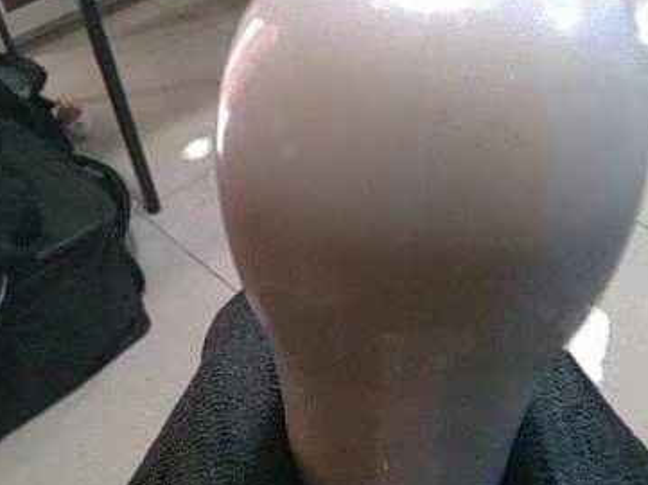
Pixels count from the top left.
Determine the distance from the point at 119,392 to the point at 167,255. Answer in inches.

11.0

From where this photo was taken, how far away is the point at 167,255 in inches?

48.8

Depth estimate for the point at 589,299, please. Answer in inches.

2.3

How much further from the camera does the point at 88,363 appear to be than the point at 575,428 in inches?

38.6

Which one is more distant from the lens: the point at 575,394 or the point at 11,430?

point at 11,430

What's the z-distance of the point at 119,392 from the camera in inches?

40.8

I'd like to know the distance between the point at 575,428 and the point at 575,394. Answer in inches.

0.2

